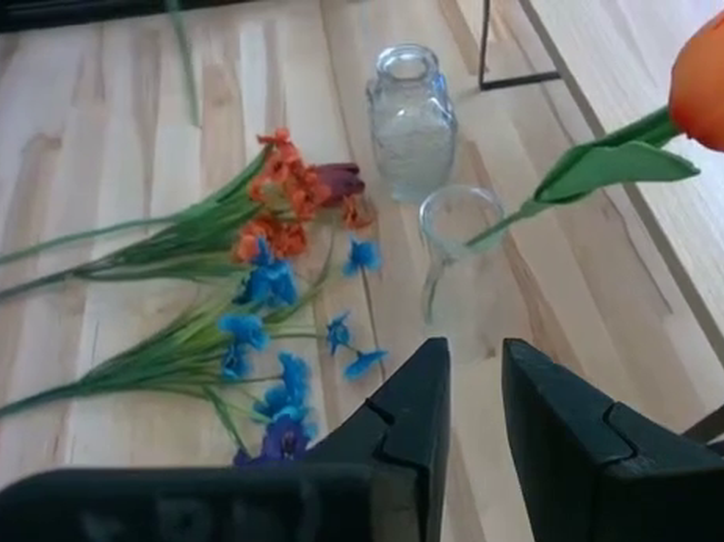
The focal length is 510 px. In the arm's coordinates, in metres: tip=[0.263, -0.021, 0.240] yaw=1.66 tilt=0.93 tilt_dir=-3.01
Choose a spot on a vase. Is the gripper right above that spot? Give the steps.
Vase: pixel (414, 124)
Where the gripper would land: (473, 521)
Gap right in the image ≈ -0.036 m
Gap up in the image ≈ 0.256 m
Image right, in the arm's axes = (cos(yaw), sin(yaw)) = (cos(1.66), sin(1.66)) = (-0.089, 0.996)
Image up, in the arm's axes = (-sin(yaw), cos(yaw)) = (-0.996, -0.089)
Move = gap right × image right + gap up × image up = -0.036 × (-0.089, 0.996) + 0.256 × (-0.996, -0.089) = (-0.252, -0.059) m
Goal = tip + move = (0.263, -0.021) + (-0.252, -0.059) = (0.011, -0.080) m
Distance to move = √((-0.252)² + (-0.059)²) = 0.259 m
Lined up (within 0.02 m)? 0.259 ≥ 0.02, so no
